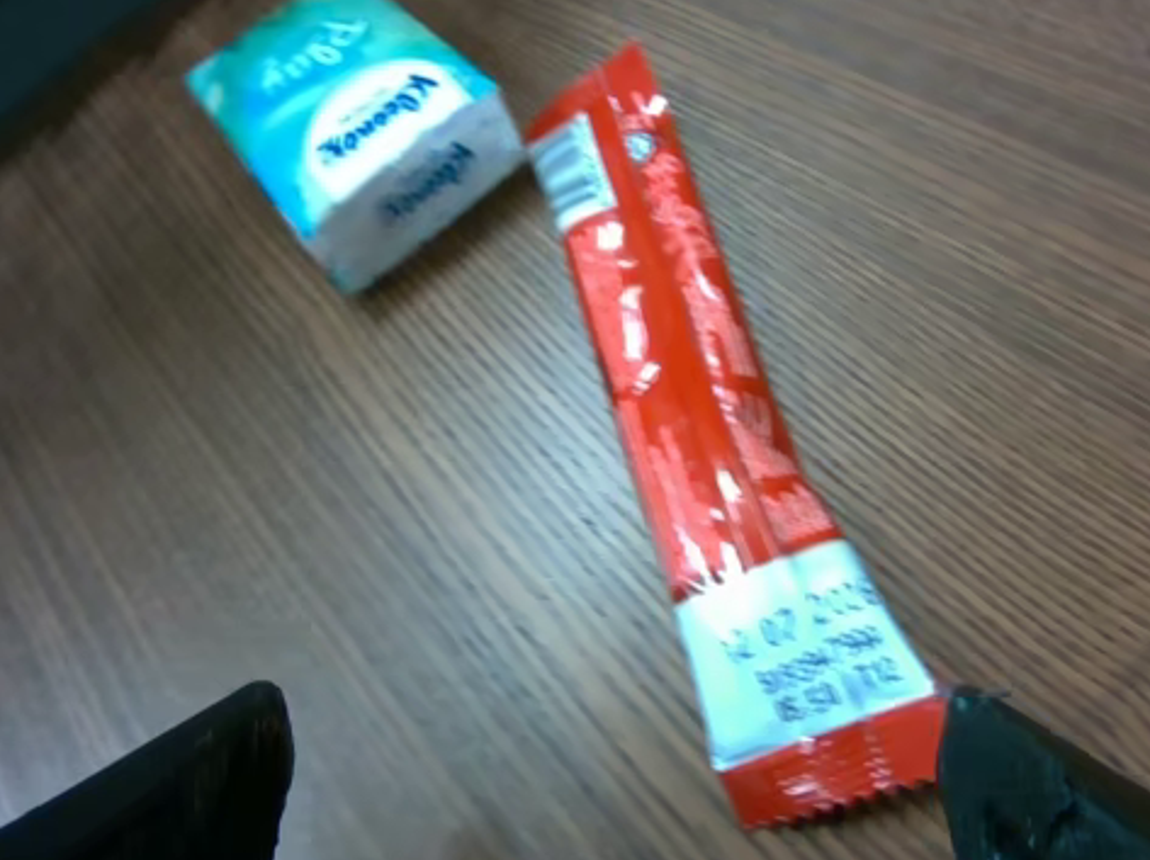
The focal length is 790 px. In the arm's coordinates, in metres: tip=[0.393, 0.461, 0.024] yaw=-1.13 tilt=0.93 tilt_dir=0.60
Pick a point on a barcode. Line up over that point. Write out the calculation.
Barcode: pixel (565, 154)
Spot straight below the gripper: (654, 752)
Error right in the picture ≈ -0.017 m
Error up in the picture ≈ 0.122 m
Picture right, in the arm's axes = (cos(yaw), sin(yaw)) = (cos(-1.13), sin(-1.13)) = (0.427, -0.904)
Picture up, in the arm's axes = (-sin(yaw), cos(yaw)) = (0.904, 0.427)
Move = error right · picture right + error up · picture up = -0.017 · (0.427, -0.904) + 0.122 · (0.904, 0.427) = (0.103, 0.067) m
Goal = tip + move = (0.393, 0.461) + (0.103, 0.067) = (0.496, 0.528) m
Length of the move = √(0.103² + 0.067²) = 0.123 m
Lined up already (within 0.02 m)? 0.123 ≥ 0.02, so no
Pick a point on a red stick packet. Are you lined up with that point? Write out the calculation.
Red stick packet: pixel (820, 700)
Spot straight below the gripper: (654, 752)
Error right in the picture ≈ 0.025 m
Error up in the picture ≈ 0.005 m
Picture right, in the arm's axes = (cos(yaw), sin(yaw)) = (cos(-1.13), sin(-1.13)) = (0.427, -0.904)
Picture up, in the arm's axes = (-sin(yaw), cos(yaw)) = (0.904, 0.427)
Move = error right · picture right + error up · picture up = 0.025 · (0.427, -0.904) + 0.005 · (0.904, 0.427) = (0.015, -0.020) m
Goal = tip + move = (0.393, 0.461) + (0.015, -0.020) = (0.408, 0.441) m
Length of the move = √(0.015² + (-0.020)²) = 0.025 m
Lined up (within 0.02 m)? 0.025 ≥ 0.02, so no
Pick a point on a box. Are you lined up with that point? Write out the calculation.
Box: pixel (365, 122)
Spot straight below the gripper: (654, 752)
Error right in the picture ≈ -0.054 m
Error up in the picture ≈ 0.120 m
Picture right, in the arm's axes = (cos(yaw), sin(yaw)) = (cos(-1.13), sin(-1.13)) = (0.427, -0.904)
Picture up, in the arm's axes = (-sin(yaw), cos(yaw)) = (0.904, 0.427)
Move = error right · picture right + error up · picture up = -0.054 · (0.427, -0.904) + 0.120 · (0.904, 0.427) = (0.085, 0.100) m
Goal = tip + move = (0.393, 0.461) + (0.085, 0.100) = (0.478, 0.561) m
Length of the move = √(0.085² + 0.100²) = 0.131 m
Lined up (within 0.02 m)? 0.131 ≥ 0.02, so no
